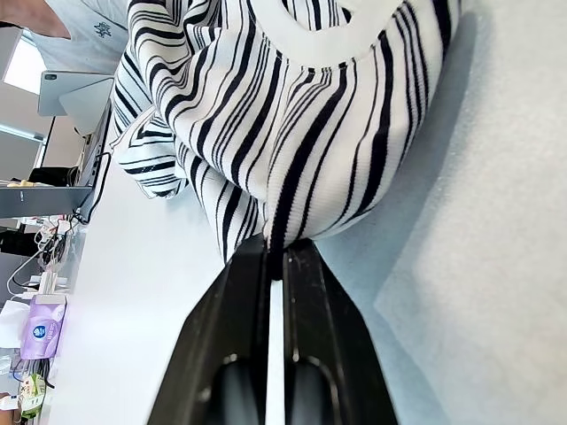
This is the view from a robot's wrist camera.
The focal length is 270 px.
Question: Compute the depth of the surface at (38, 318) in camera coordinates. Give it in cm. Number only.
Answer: 55.2

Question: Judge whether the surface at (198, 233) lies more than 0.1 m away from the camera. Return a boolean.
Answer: True

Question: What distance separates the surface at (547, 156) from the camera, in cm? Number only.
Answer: 6.7

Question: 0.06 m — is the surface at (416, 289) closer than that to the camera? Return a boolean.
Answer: False

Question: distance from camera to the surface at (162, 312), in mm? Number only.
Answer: 202

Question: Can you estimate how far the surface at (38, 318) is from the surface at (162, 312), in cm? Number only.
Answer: 56.1

